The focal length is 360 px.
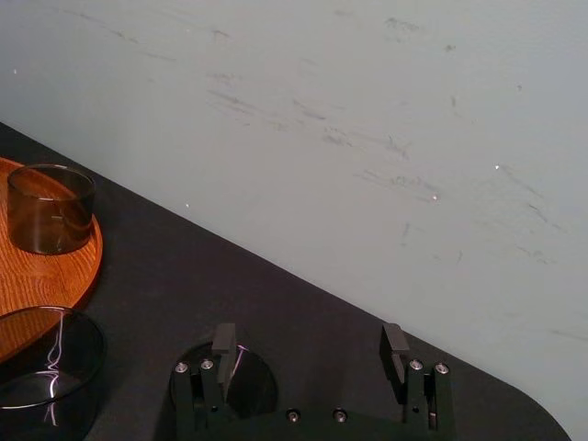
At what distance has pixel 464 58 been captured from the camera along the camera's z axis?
32.4cm

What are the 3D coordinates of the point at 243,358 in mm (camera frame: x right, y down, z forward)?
(-35, 88, 239)

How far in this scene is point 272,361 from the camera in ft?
1.018

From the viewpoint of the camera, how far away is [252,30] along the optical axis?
0.371 meters

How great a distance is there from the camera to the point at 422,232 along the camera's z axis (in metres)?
0.387

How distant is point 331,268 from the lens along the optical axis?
0.431m

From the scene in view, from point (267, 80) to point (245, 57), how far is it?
0.034 m

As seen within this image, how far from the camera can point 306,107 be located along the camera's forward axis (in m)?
0.380

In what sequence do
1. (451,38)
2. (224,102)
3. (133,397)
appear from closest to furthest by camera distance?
(133,397) < (451,38) < (224,102)

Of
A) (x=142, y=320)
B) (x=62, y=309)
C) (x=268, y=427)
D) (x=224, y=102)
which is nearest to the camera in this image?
(x=268, y=427)

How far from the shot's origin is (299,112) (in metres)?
0.384

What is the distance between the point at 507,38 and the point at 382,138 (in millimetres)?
133

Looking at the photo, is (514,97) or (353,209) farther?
(353,209)

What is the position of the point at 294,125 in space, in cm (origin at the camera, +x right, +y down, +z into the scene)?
(-0.2, -10.9, 39.0)

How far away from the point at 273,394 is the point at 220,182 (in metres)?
0.280

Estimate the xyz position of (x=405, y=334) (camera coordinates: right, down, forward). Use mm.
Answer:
(124, 124, 410)

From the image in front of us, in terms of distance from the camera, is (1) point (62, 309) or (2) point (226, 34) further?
(2) point (226, 34)

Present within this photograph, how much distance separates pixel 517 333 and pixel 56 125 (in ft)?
2.065

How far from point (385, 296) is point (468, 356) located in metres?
0.117

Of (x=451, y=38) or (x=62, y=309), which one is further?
(x=451, y=38)

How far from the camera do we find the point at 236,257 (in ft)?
1.389

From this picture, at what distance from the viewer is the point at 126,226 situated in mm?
401

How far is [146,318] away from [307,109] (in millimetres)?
255
